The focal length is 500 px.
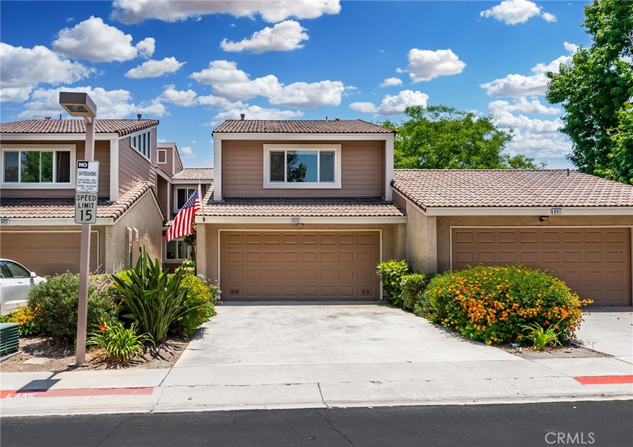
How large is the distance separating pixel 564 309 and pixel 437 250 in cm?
496

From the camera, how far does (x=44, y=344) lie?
8.95 meters

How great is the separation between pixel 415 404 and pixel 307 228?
32.5 ft

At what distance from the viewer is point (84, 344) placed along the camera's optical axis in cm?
791

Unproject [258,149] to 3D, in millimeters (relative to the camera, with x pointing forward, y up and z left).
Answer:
(17297, 2599, 2017)

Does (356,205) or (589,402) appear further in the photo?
(356,205)

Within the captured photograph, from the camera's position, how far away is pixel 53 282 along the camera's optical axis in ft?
29.4

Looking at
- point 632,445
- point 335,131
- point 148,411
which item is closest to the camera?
point 632,445

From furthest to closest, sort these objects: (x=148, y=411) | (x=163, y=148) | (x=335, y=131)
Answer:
(x=163, y=148) > (x=335, y=131) > (x=148, y=411)

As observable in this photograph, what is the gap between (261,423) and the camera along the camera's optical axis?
5.65 m

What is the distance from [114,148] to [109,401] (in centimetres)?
1158

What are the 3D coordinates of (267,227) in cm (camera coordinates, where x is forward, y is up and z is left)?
(1580, -13, 155)

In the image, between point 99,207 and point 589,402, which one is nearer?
point 589,402

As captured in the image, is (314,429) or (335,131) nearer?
(314,429)

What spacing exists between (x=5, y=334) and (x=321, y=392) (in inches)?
179

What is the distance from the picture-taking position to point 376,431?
5418 mm

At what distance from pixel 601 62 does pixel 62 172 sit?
78.9ft

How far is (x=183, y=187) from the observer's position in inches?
1139

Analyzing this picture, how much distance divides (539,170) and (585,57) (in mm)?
10518

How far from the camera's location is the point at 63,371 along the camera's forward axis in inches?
301

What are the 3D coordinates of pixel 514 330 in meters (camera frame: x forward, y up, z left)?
(9.53, -2.06, -3.81)

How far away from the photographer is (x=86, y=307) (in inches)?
305

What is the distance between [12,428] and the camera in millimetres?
5492
